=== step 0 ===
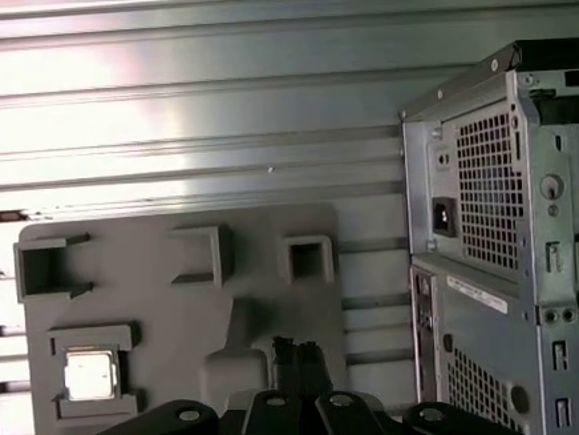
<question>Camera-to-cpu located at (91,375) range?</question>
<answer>349 millimeters</answer>
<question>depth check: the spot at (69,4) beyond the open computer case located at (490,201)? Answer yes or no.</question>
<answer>yes</answer>
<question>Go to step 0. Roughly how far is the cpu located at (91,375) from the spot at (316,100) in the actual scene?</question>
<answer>241 millimeters</answer>
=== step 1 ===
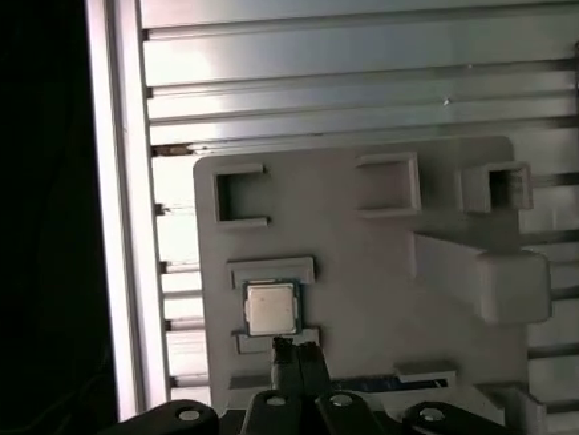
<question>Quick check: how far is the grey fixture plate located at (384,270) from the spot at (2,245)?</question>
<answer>1088 millimeters</answer>
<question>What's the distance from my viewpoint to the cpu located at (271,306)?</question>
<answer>345 millimeters</answer>
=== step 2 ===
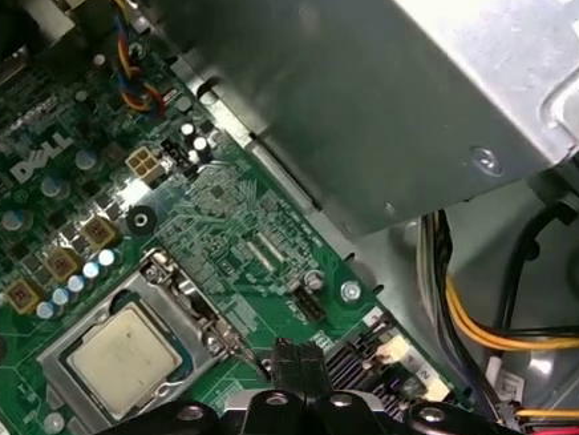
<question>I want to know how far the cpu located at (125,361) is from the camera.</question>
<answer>197 millimeters</answer>
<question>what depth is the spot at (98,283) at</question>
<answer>204 millimeters</answer>
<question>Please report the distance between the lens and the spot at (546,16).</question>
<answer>76 millimeters</answer>
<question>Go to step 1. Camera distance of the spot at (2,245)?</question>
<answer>1176 millimeters</answer>
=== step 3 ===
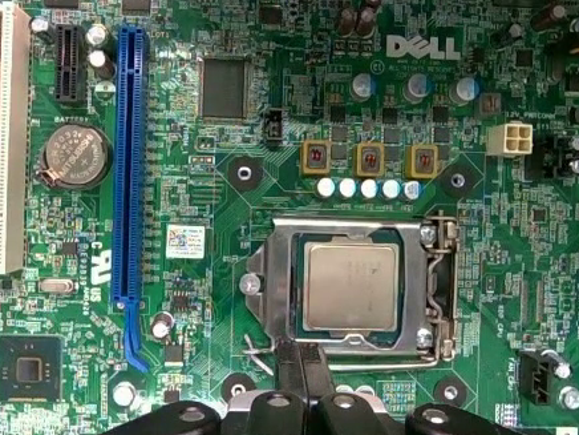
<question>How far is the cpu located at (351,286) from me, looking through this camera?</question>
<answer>181 millimeters</answer>
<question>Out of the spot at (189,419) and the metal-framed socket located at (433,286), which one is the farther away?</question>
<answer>the metal-framed socket located at (433,286)</answer>
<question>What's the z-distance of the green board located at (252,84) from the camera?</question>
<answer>182 millimeters</answer>
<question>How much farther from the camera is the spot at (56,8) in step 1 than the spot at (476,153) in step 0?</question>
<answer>878 millimeters</answer>
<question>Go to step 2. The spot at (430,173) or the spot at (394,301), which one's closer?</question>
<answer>the spot at (430,173)</answer>
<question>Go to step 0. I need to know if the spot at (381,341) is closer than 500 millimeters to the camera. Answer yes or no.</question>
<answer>yes</answer>
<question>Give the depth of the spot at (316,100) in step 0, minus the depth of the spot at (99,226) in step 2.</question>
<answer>167 millimeters</answer>
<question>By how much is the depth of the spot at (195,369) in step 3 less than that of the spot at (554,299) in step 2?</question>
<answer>45 millimeters</answer>
